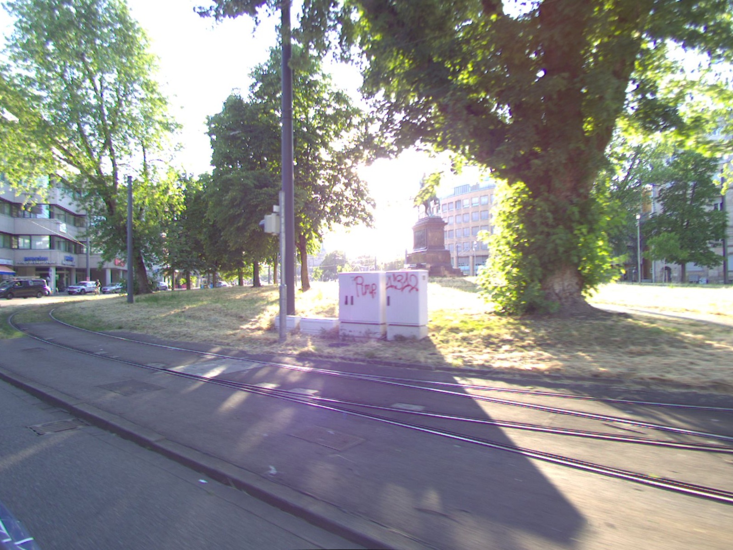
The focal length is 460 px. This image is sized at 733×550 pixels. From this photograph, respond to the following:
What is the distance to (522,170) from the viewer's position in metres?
10.0

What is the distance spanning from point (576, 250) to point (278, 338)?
22.0 feet

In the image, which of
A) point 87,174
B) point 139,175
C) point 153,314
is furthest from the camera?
point 139,175

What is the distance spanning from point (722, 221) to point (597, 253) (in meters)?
46.8

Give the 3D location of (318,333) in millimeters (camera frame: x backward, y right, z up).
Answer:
(-10722, -1148, -1345)

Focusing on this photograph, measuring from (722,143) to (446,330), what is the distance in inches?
226

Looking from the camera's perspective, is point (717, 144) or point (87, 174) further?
point (87, 174)

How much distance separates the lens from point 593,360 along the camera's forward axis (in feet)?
22.5

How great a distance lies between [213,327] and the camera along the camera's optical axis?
12513mm

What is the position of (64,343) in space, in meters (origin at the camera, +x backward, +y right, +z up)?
(-10.96, -7.42, -1.63)

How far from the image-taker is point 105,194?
97.9 ft

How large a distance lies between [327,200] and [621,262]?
52.0ft

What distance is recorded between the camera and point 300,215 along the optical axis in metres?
24.0

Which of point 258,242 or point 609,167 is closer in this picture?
point 609,167

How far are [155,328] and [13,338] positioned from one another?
3.68m

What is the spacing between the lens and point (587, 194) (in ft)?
32.6

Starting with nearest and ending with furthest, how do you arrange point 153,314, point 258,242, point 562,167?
point 562,167, point 153,314, point 258,242

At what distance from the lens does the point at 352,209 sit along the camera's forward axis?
27.2 metres

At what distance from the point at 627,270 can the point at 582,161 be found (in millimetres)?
2470

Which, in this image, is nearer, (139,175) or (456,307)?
(456,307)

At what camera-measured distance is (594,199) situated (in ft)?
31.1

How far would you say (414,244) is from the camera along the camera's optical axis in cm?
4746

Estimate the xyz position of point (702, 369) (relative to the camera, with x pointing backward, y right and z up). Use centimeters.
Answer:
(-629, 449, -123)
